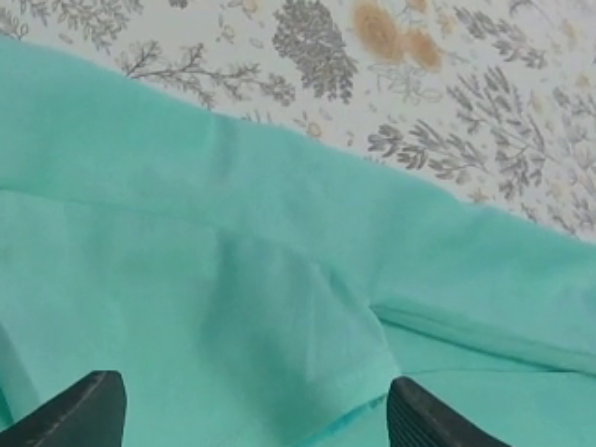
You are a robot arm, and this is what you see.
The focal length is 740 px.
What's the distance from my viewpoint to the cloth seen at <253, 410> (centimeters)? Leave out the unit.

29.1

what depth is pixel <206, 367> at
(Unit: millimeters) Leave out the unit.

293

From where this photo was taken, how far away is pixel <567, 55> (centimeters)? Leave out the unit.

61.2

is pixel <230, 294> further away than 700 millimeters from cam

Nope

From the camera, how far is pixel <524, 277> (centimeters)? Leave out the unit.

46.0

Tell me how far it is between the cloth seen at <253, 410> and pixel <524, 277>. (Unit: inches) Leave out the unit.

9.2

